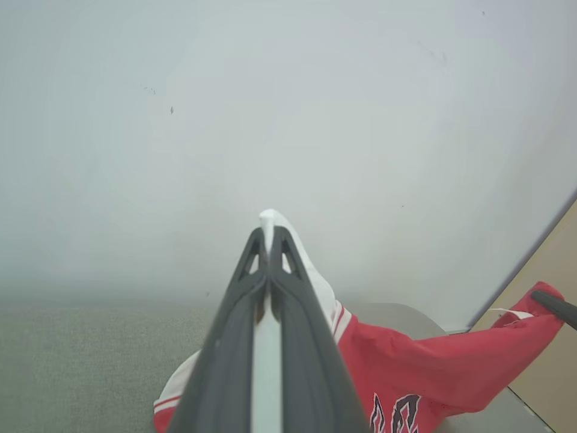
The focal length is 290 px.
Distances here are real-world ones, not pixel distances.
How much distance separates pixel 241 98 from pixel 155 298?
0.376m

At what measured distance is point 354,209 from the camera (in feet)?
2.156

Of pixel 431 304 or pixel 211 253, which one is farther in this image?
pixel 431 304

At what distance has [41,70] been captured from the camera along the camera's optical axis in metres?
0.316

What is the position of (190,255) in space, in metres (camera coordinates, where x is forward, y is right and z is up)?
(0.508, -0.175, -0.071)

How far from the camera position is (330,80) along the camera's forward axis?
510mm

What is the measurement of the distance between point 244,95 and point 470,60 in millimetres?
495

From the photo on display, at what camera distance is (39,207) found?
36.4 cm

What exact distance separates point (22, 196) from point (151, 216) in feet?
0.552

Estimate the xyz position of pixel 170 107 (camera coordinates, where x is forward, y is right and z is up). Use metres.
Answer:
(0.403, -0.166, 0.154)

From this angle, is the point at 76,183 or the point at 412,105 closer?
the point at 76,183

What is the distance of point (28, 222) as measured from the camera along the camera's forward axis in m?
0.363

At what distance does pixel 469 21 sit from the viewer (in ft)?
1.913

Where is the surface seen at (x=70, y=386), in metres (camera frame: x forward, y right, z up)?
(0.264, -0.221, -0.173)

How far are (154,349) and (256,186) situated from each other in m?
0.302

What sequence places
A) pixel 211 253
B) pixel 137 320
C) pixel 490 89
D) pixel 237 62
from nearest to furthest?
1. pixel 137 320
2. pixel 237 62
3. pixel 211 253
4. pixel 490 89

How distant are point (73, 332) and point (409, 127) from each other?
26.96 inches

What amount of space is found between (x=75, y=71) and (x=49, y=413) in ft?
1.233

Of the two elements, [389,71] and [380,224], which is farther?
[380,224]

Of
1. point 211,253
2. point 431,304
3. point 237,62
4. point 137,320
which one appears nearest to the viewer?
point 137,320

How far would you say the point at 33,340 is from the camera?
297mm

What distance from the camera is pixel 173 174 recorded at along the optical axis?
439mm

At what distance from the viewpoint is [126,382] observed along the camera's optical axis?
29.3cm
